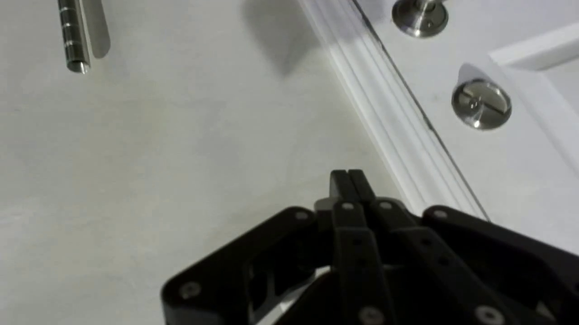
Input: What's farther from the viewpoint: the grey wall at (x=181, y=158) or the point at (x=336, y=229)?
Output: grey wall at (x=181, y=158)
Input: How far from the camera would you say the point at (x=381, y=177) is (mm)? Roughly is fine. Digits only.
Output: 358
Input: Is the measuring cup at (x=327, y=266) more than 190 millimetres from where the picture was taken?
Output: no measuring cup in this image
